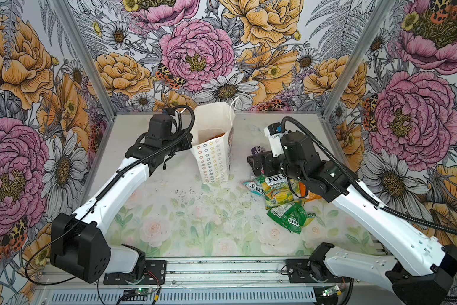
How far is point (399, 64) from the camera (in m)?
0.800
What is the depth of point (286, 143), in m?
0.532
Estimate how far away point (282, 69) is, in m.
1.067
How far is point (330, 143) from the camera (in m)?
1.137
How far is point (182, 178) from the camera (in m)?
0.987
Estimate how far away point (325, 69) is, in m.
1.076
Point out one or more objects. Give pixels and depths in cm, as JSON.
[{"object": "green snack bag", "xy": [292, 216], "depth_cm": 83.4}]
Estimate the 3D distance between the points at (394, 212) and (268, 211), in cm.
50.5
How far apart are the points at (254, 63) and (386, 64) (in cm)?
50.8
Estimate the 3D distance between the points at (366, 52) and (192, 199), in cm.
96.4
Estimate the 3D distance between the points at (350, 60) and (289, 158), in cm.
76.0
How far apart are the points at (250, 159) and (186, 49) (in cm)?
58.3
